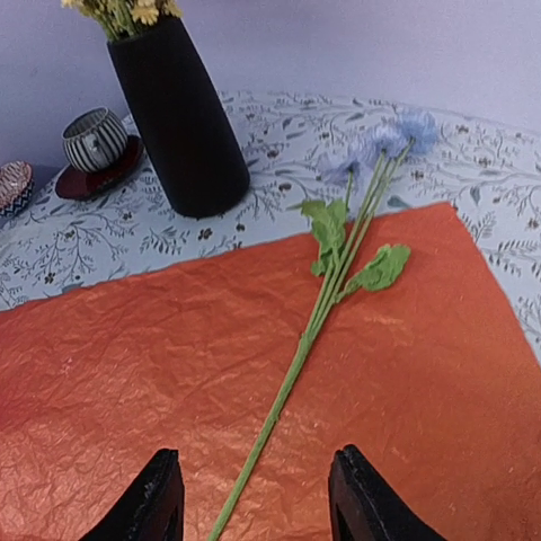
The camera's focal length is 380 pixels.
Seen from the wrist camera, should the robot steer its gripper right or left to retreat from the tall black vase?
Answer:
right
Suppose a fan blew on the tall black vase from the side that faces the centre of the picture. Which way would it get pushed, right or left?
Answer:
left
